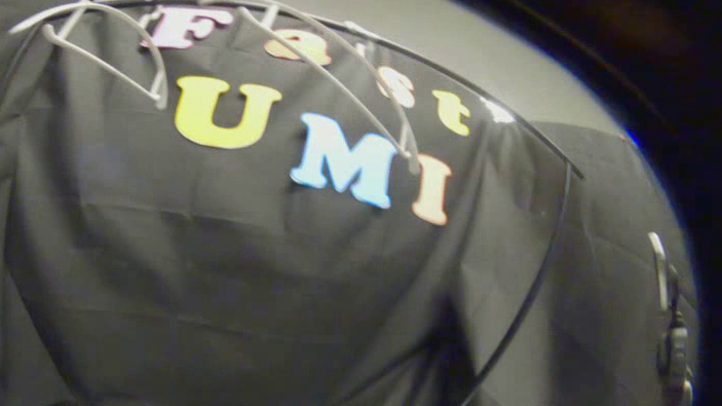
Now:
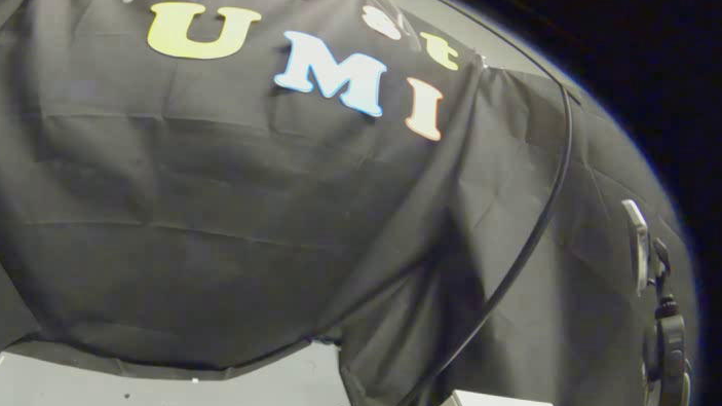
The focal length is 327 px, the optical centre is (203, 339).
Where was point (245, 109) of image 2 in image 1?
[264, 207]
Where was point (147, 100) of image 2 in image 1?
[175, 193]
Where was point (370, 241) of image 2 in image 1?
[373, 330]
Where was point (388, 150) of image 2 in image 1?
[394, 242]
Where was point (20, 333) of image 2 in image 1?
[53, 400]
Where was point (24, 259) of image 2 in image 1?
[63, 336]
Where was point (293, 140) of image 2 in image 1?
[305, 239]
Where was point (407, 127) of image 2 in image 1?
[413, 215]
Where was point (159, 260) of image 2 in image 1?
[184, 348]
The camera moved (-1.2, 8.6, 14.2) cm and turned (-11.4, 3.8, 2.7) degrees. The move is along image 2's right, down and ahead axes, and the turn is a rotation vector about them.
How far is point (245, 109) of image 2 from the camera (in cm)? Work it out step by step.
Same point in image 1: (264, 207)
Lens distortion: too large to triangulate
Depth ≈ 63.3 cm
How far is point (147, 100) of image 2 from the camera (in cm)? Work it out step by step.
Same point in image 1: (175, 193)
Lens distortion: too large to triangulate
Depth ≈ 60.2 cm
